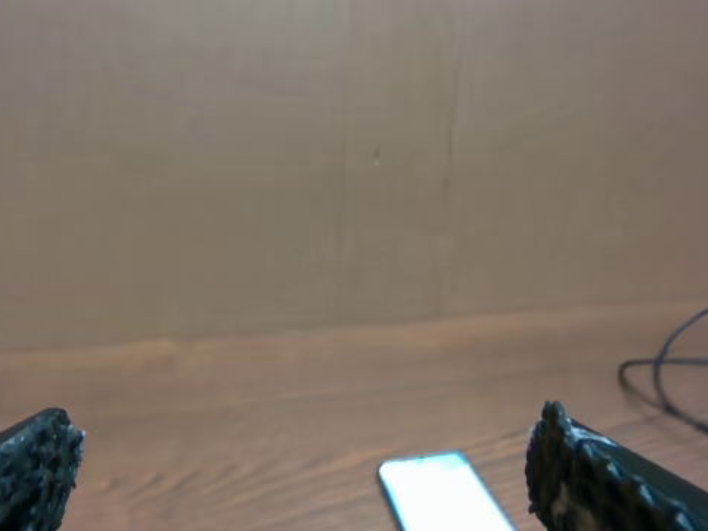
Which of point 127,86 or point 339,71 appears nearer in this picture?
point 127,86

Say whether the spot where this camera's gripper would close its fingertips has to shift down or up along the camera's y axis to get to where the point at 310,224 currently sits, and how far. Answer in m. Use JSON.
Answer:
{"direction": "up", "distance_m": 0.087}

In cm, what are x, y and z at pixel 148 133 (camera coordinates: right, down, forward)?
(-24.5, -15.7, 54.9)

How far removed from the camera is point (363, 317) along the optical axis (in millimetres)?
687

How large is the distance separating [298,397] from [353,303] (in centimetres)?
19.9

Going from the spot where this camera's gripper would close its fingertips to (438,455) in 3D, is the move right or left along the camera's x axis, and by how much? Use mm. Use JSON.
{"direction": "right", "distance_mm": 84}

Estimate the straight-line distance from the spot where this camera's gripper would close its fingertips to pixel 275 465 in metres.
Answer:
0.35

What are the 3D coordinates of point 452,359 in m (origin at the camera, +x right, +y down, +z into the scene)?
(0.118, 0.114, 0.596)

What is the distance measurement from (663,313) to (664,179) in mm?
199

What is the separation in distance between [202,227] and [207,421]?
0.810 ft

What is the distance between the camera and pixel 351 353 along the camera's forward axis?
0.60 m

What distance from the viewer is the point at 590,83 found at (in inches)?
26.42

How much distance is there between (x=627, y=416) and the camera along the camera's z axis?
49.9 cm

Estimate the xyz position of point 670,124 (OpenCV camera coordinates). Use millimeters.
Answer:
(448, -201, 720)

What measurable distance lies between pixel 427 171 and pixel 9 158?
51.2 centimetres

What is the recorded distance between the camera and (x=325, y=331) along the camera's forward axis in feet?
2.17

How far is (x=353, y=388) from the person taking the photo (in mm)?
527

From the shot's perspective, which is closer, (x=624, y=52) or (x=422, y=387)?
(x=422, y=387)

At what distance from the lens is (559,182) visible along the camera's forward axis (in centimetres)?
70.3

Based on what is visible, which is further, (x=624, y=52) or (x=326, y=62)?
(x=624, y=52)

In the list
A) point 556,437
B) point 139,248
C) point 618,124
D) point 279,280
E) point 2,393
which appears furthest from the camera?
point 618,124

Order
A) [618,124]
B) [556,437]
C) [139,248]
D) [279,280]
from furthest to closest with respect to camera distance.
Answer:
1. [618,124]
2. [279,280]
3. [139,248]
4. [556,437]

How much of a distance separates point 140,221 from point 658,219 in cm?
74.8

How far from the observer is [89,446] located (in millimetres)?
418

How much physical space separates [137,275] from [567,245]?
60.9 cm

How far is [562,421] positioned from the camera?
0.306ft

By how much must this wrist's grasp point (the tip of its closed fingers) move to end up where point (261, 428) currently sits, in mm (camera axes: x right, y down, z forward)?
(-80, 124, 361)
